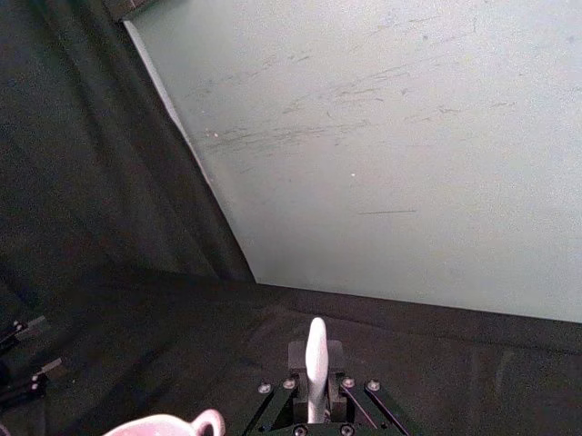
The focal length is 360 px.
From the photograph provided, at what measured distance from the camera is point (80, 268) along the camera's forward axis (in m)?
0.866

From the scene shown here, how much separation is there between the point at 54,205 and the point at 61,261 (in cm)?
13.2

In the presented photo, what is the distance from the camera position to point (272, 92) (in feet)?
2.370

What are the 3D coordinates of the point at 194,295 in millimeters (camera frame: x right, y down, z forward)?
(-163, 131, 605)

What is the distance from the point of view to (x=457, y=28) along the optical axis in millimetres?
510

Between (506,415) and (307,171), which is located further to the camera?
(307,171)

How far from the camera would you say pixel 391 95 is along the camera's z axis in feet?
1.993

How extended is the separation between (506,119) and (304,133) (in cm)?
35.9

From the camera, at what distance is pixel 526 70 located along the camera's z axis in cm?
49.7

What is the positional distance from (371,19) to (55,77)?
66.5 centimetres

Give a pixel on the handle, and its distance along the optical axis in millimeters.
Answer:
(316, 362), 144 millimeters

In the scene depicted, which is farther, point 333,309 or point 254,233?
point 254,233

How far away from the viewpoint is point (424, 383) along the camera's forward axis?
1.088ft

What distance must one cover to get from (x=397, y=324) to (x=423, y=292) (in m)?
0.455

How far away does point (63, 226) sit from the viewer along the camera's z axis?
0.826 m

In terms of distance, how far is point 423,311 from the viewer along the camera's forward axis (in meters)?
0.398

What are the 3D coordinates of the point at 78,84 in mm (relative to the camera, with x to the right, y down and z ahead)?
(-471, -300, 789)

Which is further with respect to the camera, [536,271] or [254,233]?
[254,233]
